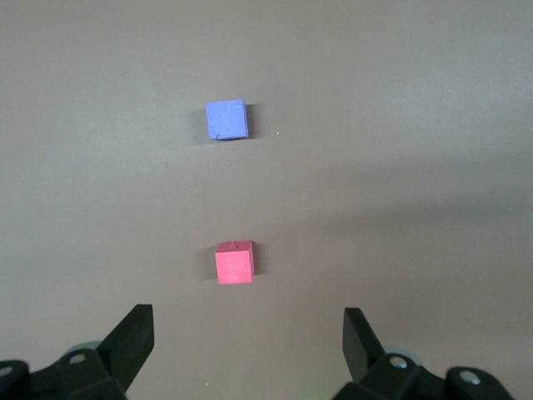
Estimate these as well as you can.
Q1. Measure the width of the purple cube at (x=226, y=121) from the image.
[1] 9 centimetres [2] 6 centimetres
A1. 2

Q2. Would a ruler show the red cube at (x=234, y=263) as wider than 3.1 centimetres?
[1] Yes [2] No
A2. 1

